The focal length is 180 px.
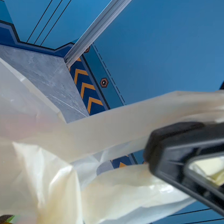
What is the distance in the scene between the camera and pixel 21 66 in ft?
2.091

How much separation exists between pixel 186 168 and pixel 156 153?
0.015m

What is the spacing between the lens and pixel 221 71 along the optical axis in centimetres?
66.3

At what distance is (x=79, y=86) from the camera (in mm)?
945

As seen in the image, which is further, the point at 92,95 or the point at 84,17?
the point at 92,95

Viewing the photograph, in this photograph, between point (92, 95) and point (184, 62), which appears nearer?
point (184, 62)

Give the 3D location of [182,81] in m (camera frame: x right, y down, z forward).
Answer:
(0.239, -0.100, 0.716)

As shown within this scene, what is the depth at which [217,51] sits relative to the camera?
0.664 meters

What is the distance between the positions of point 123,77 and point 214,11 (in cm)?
34.8

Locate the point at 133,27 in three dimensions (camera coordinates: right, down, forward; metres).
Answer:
(0.080, -0.322, 0.785)

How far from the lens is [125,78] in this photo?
32.17 inches

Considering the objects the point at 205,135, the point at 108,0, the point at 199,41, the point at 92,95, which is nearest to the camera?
the point at 205,135

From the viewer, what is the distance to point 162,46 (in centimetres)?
74.0

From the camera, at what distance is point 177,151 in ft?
0.279

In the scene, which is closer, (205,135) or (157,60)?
(205,135)

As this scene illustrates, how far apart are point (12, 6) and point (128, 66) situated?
49.0cm

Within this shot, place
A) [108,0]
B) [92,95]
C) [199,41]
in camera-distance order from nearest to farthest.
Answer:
[199,41] < [108,0] < [92,95]

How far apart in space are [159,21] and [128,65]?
7.23 inches

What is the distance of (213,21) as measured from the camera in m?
0.663

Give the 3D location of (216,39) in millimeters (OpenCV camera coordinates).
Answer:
(316, -213, 663)

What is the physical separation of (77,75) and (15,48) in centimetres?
34.0

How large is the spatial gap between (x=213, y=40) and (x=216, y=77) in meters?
0.111

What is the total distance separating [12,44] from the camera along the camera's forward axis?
0.659 metres
